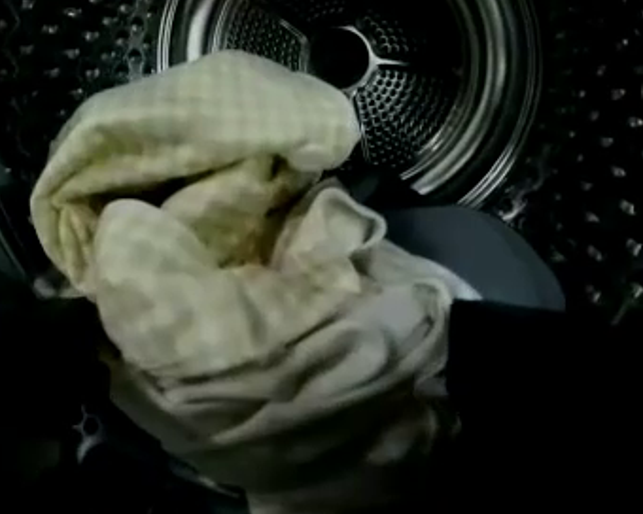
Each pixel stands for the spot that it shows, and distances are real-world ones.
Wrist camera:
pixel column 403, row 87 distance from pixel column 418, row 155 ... 104 mm
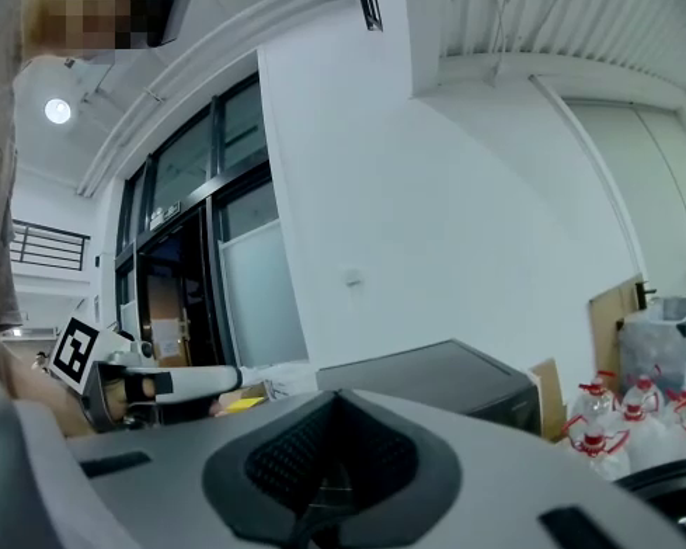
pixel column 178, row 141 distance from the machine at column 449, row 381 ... 4540 mm
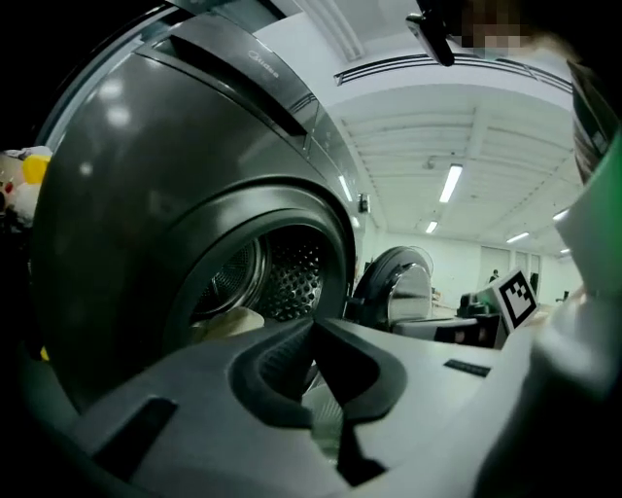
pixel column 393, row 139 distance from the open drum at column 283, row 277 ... 2539 mm
